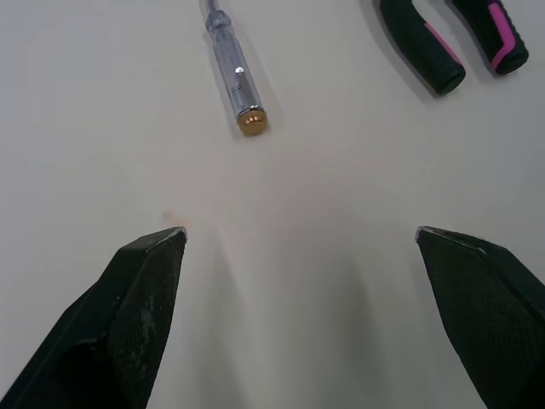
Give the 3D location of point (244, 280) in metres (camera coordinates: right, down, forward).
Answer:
(-0.012, 0.030, 0.138)

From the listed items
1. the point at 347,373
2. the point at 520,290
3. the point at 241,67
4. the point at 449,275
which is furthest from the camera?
the point at 241,67

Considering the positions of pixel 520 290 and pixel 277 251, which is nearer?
pixel 520 290

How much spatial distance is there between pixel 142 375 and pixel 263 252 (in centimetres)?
7.9

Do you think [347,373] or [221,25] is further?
[221,25]

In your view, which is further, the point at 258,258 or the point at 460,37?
the point at 460,37

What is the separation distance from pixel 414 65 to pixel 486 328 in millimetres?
136

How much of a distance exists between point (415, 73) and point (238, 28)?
0.098 metres

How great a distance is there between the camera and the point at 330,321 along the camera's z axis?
0.427 feet

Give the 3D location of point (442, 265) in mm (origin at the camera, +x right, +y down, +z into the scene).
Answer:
(44, 15, 88)

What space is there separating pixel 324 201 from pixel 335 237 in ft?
0.055

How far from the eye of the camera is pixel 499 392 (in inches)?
2.61

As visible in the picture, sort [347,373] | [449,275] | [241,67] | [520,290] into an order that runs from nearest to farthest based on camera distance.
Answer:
[520,290] → [449,275] → [347,373] → [241,67]

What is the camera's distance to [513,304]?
6.2 cm

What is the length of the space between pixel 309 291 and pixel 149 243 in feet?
0.246

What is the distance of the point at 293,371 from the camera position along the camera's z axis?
0.126 m

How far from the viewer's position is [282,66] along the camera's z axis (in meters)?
0.175

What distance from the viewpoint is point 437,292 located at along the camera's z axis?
0.090 meters

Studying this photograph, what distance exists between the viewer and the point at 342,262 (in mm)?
137

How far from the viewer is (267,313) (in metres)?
0.133

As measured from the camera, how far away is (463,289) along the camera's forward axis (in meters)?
0.078

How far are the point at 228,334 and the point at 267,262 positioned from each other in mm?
32

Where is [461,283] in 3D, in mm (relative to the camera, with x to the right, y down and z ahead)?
(44, 18, 79)
